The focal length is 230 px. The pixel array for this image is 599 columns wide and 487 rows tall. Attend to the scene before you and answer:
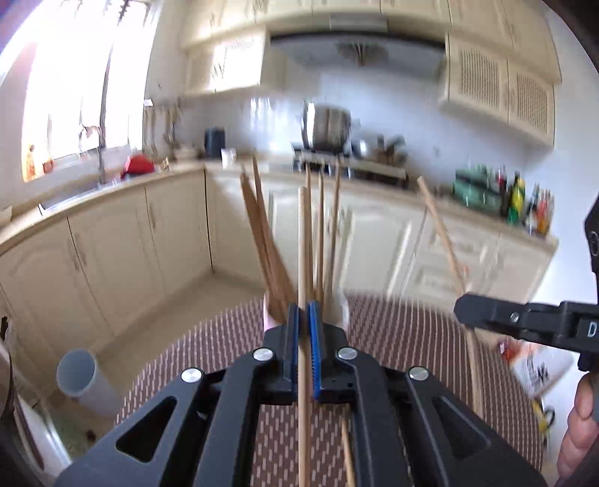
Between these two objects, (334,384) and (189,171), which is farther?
(189,171)

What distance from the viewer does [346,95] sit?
1225mm

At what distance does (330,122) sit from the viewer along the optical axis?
104.5 cm

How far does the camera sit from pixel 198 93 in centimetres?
128.6

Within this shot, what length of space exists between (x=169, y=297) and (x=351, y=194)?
1158 mm

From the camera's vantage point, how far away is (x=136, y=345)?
89.1 centimetres

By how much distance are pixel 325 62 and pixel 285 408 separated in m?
1.683

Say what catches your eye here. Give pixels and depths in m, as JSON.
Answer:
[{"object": "dotted bench", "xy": [412, 337], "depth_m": 0.306}]

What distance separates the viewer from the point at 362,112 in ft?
4.067

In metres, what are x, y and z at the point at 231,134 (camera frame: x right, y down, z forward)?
(-0.566, -0.945, 1.660)

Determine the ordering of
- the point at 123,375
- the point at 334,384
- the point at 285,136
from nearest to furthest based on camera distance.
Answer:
the point at 334,384, the point at 123,375, the point at 285,136

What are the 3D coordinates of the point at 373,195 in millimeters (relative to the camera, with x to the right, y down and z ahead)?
(293, -224, 897)

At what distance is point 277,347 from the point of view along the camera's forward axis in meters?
0.089

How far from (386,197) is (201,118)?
168.2cm

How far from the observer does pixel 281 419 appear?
192mm

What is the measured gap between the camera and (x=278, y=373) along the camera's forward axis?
7.5cm

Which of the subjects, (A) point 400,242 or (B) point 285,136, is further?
(B) point 285,136

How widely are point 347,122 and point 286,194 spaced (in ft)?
1.721
